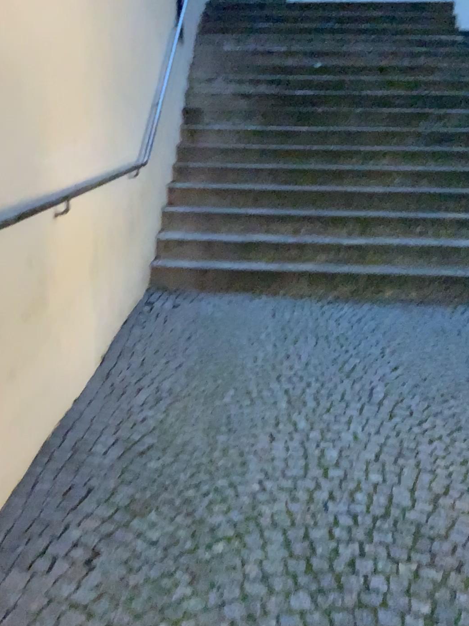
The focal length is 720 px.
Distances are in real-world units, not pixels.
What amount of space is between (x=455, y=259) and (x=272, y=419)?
2.62 metres

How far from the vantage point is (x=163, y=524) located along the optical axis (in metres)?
2.09

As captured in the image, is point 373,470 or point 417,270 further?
point 417,270

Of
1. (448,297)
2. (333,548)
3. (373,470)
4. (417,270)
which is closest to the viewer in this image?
(333,548)

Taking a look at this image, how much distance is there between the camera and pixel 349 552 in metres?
2.00

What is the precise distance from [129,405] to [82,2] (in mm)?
1574

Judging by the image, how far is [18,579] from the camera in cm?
182

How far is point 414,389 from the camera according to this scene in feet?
10.3

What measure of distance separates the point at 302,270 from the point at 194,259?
731 mm

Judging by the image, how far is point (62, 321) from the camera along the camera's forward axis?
2652mm

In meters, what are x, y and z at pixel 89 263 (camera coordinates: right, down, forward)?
(-0.61, -0.21, 3.01)

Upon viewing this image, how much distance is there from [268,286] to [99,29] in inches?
81.9

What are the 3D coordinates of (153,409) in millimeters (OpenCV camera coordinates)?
(-320, 381, 2857)

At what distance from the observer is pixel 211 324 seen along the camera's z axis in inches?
156

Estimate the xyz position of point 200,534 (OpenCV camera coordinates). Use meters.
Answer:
(-0.09, 0.63, 2.05)

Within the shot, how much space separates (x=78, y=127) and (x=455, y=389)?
192 cm

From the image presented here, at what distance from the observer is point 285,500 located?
2.25 m

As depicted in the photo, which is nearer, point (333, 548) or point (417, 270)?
point (333, 548)

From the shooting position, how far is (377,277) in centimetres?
477

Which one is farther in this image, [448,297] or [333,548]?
[448,297]

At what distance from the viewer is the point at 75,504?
2.16m

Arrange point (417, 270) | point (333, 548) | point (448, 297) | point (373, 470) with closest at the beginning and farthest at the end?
point (333, 548) < point (373, 470) < point (448, 297) < point (417, 270)

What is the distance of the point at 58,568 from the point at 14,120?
1240mm
